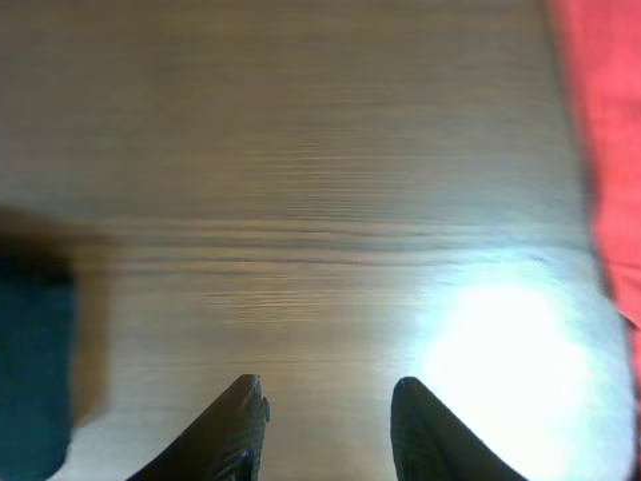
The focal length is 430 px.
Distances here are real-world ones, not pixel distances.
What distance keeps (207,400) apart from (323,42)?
0.25 m

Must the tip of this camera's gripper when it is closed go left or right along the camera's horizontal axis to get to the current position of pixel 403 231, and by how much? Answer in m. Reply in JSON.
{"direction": "right", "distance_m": 0.051}

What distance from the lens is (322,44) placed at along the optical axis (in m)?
0.23

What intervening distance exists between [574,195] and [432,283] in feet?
0.33

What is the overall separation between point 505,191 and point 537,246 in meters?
0.04

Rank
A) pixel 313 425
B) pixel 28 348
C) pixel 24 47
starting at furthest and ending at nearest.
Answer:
pixel 313 425 → pixel 28 348 → pixel 24 47

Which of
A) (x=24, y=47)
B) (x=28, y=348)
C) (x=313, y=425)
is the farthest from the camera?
(x=313, y=425)

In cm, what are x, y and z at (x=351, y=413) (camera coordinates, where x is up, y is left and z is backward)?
(-12.6, -2.3, -31.5)

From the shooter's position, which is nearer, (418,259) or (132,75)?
(132,75)

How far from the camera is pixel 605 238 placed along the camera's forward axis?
261 millimetres

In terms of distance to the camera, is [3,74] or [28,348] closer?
[3,74]

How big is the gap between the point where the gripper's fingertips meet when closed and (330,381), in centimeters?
21.9

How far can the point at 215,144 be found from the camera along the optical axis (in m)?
0.25

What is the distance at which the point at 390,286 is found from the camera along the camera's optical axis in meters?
0.28

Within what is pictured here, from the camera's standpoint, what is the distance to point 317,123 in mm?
244

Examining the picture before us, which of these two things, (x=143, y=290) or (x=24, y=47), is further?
(x=143, y=290)

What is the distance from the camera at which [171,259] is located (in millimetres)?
271

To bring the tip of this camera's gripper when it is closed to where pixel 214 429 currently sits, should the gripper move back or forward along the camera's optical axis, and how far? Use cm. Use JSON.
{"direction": "back", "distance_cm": 2.8}

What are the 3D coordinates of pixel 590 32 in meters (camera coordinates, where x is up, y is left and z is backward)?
(0.107, -0.139, -0.219)

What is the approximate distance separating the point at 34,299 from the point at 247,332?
0.13 metres

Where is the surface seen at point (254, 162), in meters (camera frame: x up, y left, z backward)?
(0.045, 0.038, -0.251)

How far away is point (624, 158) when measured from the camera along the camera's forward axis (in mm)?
236

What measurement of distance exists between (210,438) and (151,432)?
0.975 ft

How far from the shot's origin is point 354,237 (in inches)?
10.54

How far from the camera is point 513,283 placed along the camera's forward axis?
0.918 ft

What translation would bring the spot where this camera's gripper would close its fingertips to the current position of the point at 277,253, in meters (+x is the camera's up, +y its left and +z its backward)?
(0.027, 0.028, -0.176)

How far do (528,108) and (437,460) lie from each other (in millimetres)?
233
